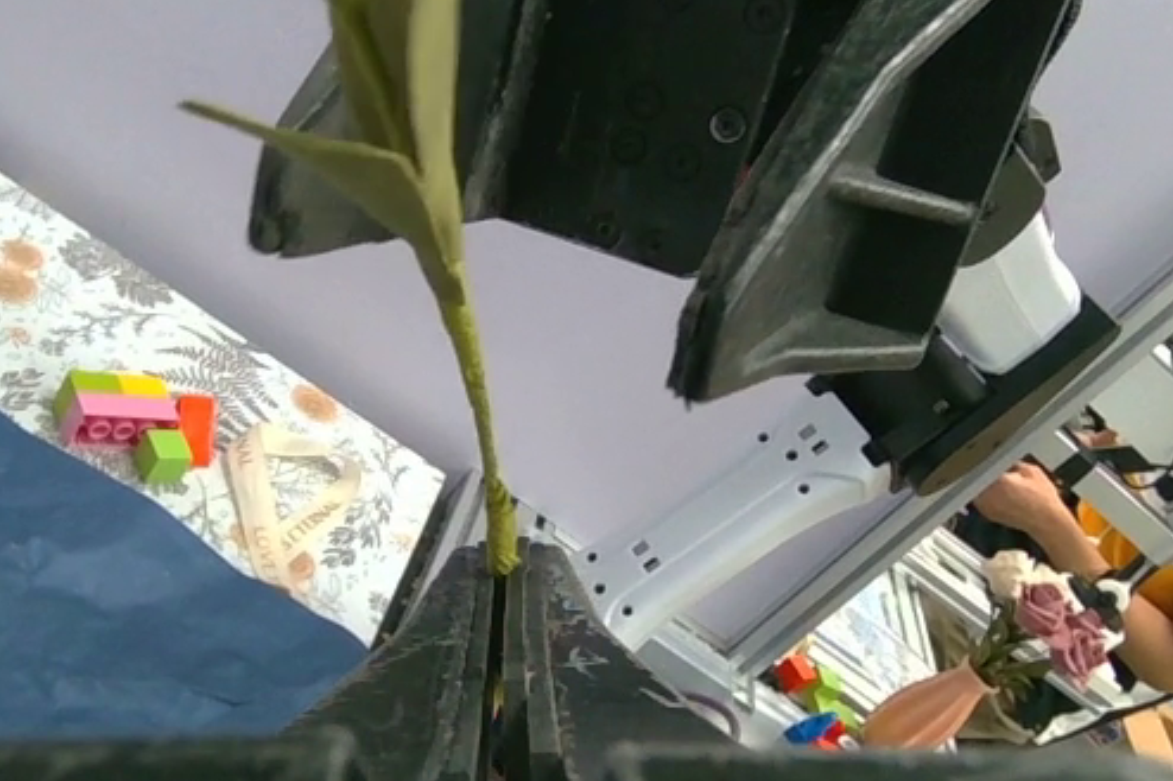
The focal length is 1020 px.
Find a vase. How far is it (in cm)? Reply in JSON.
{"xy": [917, 718], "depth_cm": 90.2}
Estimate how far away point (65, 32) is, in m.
0.754
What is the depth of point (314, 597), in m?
0.675
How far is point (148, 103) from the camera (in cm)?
77.1
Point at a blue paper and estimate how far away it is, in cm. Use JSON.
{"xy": [22, 604], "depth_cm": 53.7}
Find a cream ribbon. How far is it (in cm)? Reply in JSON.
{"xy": [281, 540], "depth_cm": 69.3}
